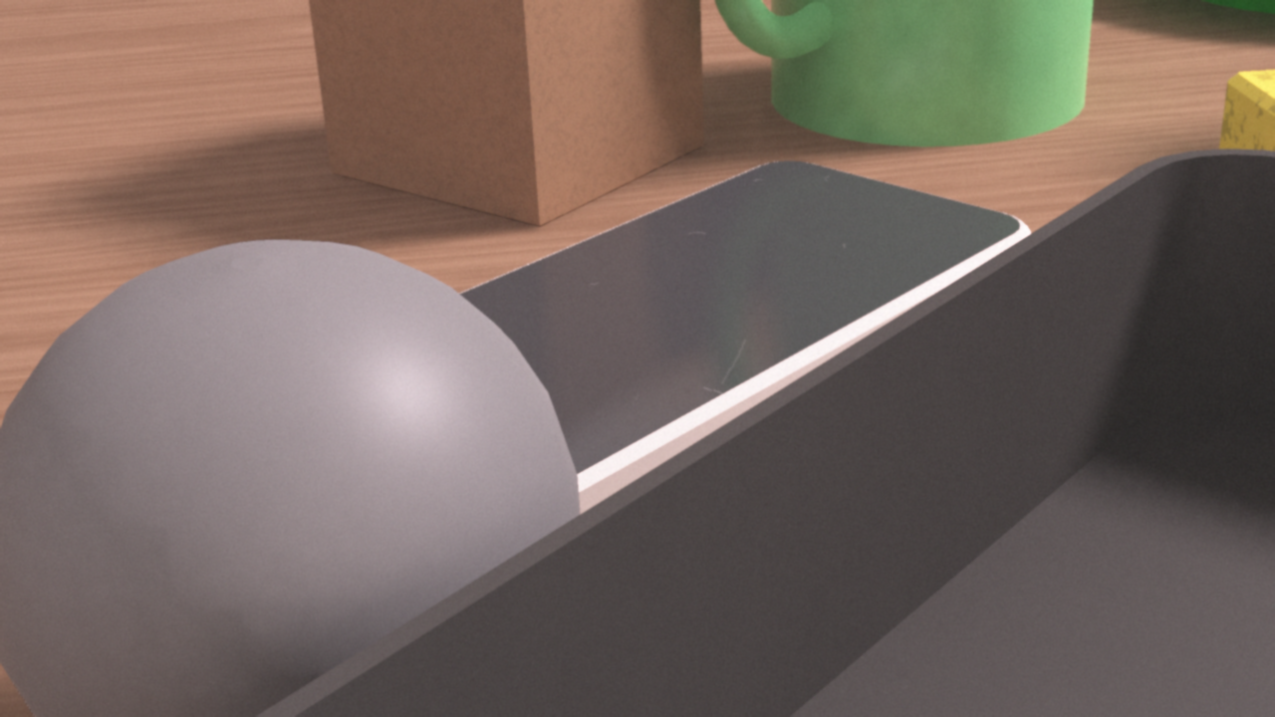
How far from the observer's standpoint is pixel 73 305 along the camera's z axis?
0.332 meters

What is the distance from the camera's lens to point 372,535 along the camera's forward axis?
0.517 ft

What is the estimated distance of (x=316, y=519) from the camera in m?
0.156

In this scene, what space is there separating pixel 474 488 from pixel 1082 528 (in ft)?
0.357

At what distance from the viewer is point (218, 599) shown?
154mm

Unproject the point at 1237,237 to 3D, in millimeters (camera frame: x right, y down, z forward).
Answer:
(93, -19, 253)

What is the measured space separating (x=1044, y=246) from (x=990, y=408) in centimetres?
2.3

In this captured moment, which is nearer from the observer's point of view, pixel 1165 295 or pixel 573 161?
pixel 1165 295

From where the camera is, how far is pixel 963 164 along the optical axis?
384 mm

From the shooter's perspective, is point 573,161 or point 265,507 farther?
point 573,161

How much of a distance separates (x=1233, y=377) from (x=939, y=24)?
147mm

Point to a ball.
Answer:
(259,478)

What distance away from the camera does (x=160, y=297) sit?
0.169m

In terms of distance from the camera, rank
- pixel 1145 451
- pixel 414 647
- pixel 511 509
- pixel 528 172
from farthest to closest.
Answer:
pixel 528 172 → pixel 1145 451 → pixel 511 509 → pixel 414 647

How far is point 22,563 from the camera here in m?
0.161

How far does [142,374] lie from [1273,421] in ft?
0.595

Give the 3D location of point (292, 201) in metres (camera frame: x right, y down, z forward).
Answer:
(-0.080, -0.036, 0.380)

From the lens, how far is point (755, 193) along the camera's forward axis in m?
0.349
